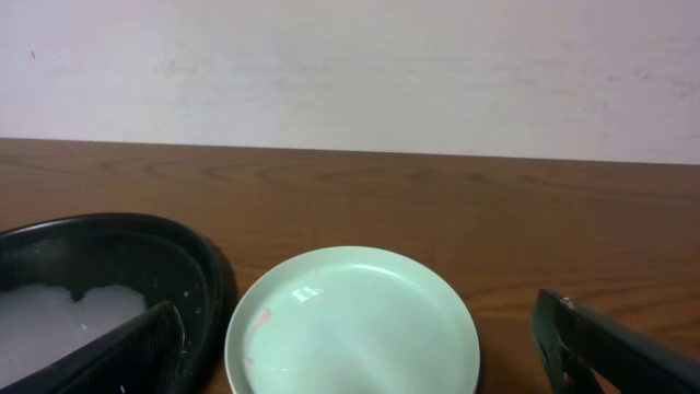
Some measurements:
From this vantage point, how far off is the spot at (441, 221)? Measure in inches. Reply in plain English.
Seen from the camera, the spot at (441, 221) lies at a depth of 17.2 inches.
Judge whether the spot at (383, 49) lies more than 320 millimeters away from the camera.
Yep.
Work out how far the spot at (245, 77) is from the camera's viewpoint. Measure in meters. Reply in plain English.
The spot at (245, 77) appears at a camera distance of 0.592 meters.
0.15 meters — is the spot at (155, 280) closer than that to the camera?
Nope.
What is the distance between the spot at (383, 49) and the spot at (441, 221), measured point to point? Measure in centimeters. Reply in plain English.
Taking depth into account, the spot at (383, 49) and the spot at (441, 221) are 28.2 centimeters apart.
